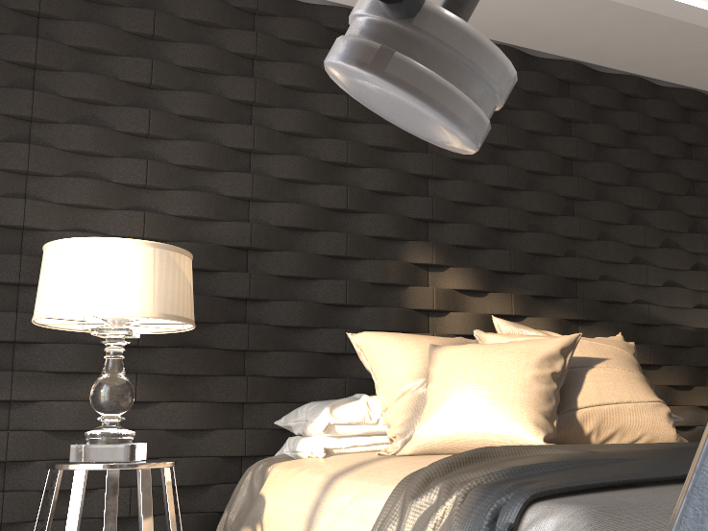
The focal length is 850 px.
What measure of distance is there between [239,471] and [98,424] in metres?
0.54

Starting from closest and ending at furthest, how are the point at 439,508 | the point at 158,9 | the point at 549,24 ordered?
the point at 439,508 → the point at 158,9 → the point at 549,24

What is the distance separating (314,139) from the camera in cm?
356

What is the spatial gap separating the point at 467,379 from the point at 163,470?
0.99m

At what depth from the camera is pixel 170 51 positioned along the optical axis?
11.1ft

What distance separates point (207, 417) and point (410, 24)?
9.87 feet

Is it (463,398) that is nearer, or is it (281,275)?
(463,398)

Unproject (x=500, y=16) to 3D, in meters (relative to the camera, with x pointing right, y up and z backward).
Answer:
(0.65, 1.11, -3.74)

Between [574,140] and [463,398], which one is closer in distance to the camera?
[463,398]

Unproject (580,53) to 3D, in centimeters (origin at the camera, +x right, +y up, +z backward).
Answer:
(111, 104, -407)

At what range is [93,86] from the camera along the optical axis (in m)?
3.22

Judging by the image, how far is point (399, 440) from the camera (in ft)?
8.74

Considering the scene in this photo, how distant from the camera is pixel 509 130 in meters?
3.91

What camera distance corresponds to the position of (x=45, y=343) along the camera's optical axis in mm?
3042

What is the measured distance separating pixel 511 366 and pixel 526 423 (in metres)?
0.21

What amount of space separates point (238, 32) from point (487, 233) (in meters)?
1.36

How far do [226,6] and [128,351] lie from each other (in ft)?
4.71

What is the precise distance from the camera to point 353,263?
3.53 meters

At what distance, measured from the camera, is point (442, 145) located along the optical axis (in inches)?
13.1

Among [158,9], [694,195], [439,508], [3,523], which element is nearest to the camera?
[439,508]

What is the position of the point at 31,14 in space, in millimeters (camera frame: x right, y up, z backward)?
(-1167, 912, -3230)

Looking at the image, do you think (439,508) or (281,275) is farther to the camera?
(281,275)

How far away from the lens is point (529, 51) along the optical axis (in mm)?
4157
